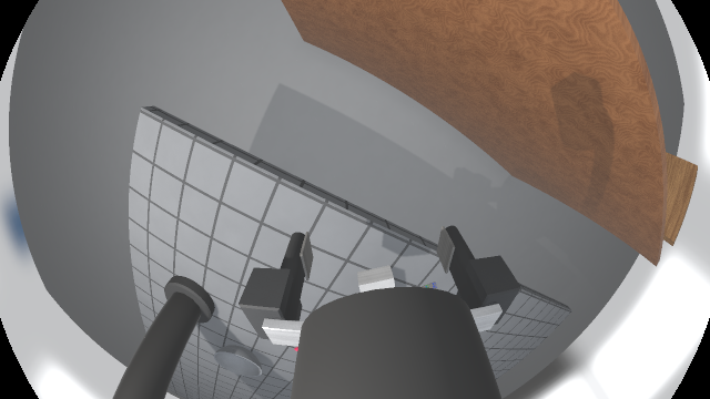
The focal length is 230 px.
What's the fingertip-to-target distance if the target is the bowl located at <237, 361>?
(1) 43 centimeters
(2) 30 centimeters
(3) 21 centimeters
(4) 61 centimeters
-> 1
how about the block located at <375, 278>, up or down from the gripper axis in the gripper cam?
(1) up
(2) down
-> 2
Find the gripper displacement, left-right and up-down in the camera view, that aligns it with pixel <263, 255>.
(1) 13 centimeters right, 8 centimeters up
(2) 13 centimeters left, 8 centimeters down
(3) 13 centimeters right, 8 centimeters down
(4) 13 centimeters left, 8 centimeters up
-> 2
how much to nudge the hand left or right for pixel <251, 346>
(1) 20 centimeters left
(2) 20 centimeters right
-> 1
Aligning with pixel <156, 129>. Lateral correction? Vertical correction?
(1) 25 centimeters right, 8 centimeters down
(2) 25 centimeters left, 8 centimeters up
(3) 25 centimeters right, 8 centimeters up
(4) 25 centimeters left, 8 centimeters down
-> 2
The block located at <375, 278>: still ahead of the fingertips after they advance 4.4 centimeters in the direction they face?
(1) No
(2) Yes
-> 2
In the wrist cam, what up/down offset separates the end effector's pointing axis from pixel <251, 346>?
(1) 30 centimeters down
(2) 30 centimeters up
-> 1
